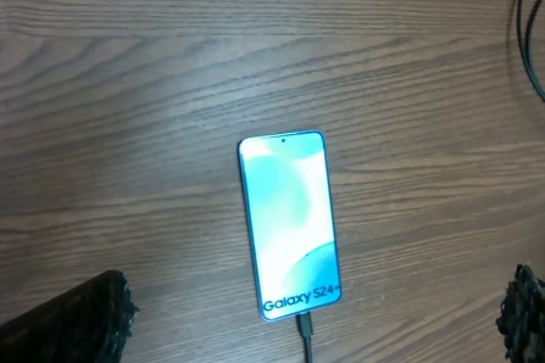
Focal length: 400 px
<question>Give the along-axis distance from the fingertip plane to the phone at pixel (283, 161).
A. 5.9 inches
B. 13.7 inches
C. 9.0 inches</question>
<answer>C</answer>
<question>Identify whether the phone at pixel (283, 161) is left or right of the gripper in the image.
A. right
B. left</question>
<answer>B</answer>
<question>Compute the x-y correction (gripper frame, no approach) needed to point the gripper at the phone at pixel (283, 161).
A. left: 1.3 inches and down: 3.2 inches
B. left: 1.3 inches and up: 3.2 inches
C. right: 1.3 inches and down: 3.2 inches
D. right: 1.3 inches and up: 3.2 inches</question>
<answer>A</answer>
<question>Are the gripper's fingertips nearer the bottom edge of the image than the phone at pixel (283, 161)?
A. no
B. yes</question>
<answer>B</answer>
